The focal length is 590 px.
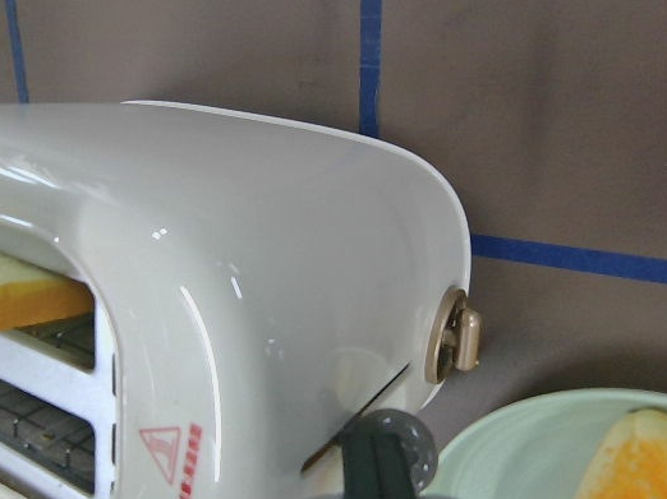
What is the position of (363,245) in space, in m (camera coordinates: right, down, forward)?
(0.009, -0.001, 0.177)

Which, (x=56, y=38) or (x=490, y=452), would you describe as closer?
(x=490, y=452)

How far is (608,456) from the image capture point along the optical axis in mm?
241

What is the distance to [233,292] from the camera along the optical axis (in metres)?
0.131

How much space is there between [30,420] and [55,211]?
98mm

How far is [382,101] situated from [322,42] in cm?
4.1

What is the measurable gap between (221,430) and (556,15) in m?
0.197

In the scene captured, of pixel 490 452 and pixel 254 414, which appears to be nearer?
pixel 254 414

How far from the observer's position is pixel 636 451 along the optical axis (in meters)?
0.232

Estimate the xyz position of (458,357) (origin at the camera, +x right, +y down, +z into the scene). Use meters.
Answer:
(0.049, 0.043, 0.232)

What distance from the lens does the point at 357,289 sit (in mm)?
167

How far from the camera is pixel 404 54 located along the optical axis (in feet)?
0.855

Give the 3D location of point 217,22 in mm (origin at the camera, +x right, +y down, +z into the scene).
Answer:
(-59, -116, 300)

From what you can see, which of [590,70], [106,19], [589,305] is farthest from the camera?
[106,19]

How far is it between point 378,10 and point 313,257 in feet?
0.498

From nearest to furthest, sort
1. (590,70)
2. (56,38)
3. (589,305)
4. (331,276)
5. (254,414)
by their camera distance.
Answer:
(254,414) → (331,276) → (590,70) → (589,305) → (56,38)

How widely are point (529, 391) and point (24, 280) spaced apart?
21.9 cm

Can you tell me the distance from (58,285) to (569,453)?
0.231 m

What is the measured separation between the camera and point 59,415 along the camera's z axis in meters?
0.211

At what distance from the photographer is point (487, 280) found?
10.69 inches

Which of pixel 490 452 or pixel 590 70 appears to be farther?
pixel 490 452

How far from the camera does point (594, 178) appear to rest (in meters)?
0.239

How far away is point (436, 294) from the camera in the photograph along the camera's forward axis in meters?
0.219
